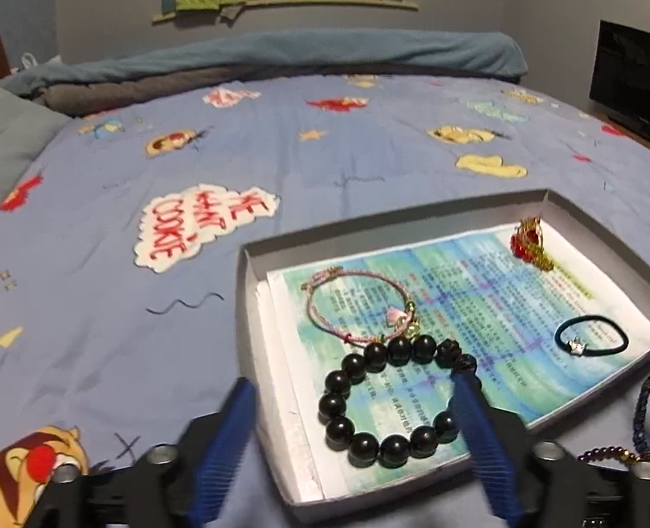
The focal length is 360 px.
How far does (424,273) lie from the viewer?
267 millimetres

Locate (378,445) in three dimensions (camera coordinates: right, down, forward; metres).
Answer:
(0.025, 0.086, 0.155)

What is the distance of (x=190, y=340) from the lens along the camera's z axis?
229 mm

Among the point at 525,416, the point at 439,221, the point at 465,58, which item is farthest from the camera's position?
the point at 465,58

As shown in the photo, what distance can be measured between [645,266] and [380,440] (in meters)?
0.248

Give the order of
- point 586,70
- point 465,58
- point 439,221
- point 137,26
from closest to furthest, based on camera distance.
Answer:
point 439,221 → point 465,58 → point 586,70 → point 137,26

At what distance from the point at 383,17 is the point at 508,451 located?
244.6 centimetres

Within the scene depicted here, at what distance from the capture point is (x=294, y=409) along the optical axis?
0.604 feet

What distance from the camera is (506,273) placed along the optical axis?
25.8cm

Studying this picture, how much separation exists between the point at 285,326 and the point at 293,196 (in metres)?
0.182

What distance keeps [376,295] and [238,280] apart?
0.316 ft

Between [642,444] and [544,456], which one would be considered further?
[642,444]

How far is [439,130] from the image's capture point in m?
0.558

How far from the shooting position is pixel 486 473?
0.073 m

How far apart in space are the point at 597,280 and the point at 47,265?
1.718 feet

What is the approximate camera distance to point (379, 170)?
42.1cm

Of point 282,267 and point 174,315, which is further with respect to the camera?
point 282,267

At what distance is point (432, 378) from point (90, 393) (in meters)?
0.221

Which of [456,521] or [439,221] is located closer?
[456,521]

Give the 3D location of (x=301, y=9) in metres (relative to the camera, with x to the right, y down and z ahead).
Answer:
(-0.175, -1.529, 1.775)

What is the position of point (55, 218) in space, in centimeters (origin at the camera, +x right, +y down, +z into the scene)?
(-35.4, -6.7, 37.4)

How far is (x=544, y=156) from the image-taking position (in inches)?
18.74

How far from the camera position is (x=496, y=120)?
63.2 centimetres
